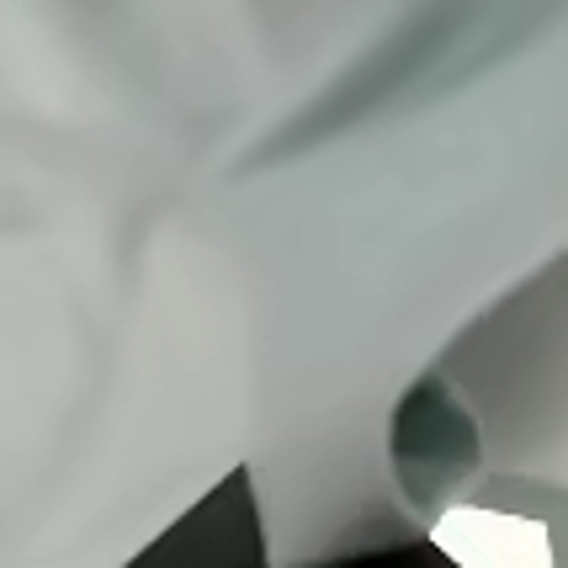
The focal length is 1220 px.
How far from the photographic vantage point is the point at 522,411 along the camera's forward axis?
0.23m

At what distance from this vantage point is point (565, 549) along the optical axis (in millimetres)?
231

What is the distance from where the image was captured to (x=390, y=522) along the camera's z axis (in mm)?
163

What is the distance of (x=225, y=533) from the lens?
0.16 meters

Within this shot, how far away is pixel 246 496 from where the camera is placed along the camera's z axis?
0.17 metres

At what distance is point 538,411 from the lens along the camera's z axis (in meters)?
0.22

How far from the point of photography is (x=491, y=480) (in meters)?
0.24

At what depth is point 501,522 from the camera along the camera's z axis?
23.8 cm

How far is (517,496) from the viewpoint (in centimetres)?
23.4
